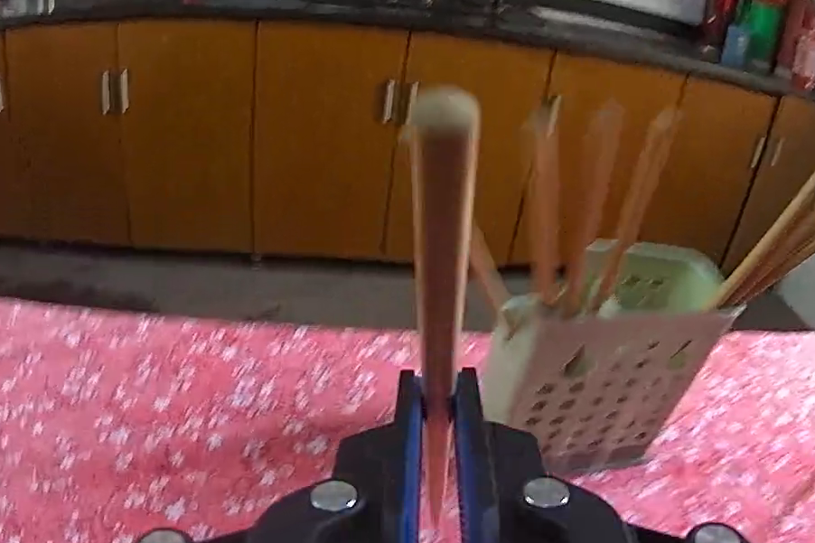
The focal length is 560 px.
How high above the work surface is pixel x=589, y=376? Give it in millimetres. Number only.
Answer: 93
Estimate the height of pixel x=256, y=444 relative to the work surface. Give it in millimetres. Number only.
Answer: 0
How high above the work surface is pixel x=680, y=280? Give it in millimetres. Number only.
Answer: 125
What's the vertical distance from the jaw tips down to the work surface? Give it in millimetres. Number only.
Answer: 181
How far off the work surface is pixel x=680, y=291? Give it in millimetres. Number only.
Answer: 118
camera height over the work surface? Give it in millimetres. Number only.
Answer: 276
